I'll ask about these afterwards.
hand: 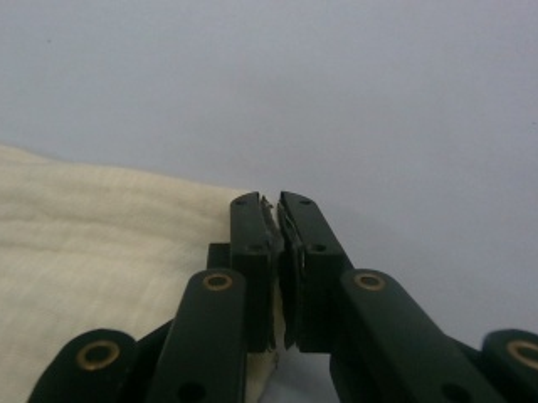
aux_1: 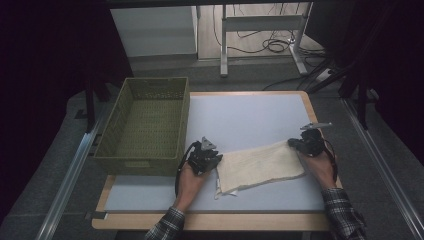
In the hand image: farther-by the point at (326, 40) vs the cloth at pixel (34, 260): 6 centimeters
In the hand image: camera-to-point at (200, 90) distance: 16 centimeters
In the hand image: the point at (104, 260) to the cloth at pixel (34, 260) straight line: 2 centimeters
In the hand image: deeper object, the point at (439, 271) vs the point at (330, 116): the point at (330, 116)
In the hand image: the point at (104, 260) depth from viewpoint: 11 centimeters
